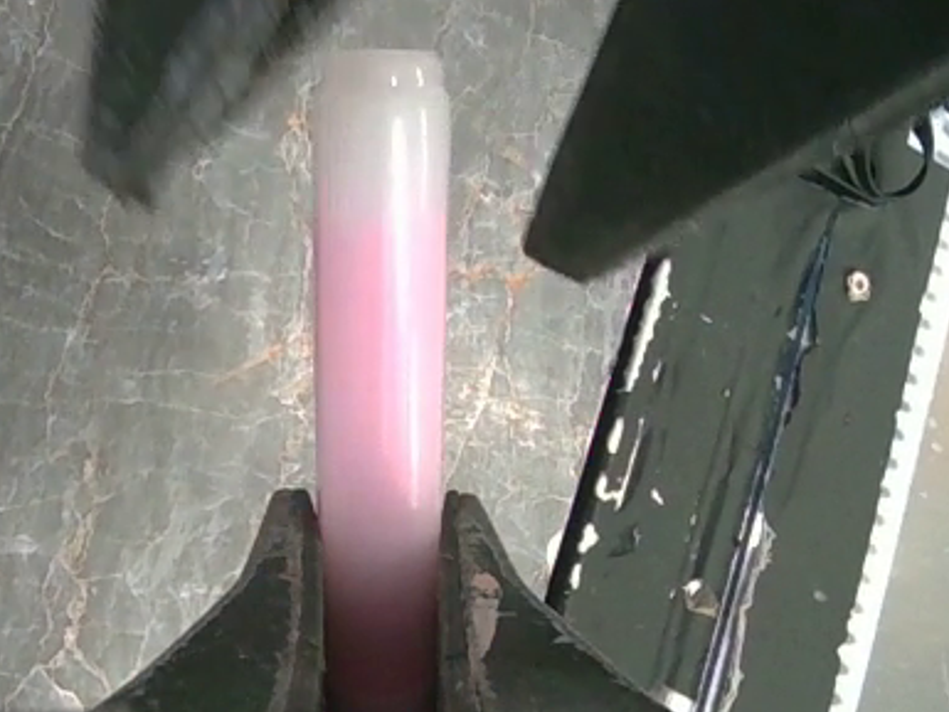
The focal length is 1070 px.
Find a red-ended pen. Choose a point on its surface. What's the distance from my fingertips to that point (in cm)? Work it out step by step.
Where the fingertips would meet: pixel (389, 508), depth ~ 14.9 cm
Red-ended pen: pixel (383, 124), depth ~ 10.8 cm
Ahead = object depth - fingertip depth = 10.8 - 14.9 = -4.1 cm
Right of the fingertips ~ 0.0 cm
Down from the fingertips ~ -4.4 cm
Total distance = sqrt(ahead**2 + right**2 + down**2) = sqrt((-4.1)**2 + 0.0**2 + (-4.4)**2) = 6.0 cm
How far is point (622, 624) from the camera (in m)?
0.338
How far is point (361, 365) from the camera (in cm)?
11.4
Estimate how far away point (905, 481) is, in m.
0.387
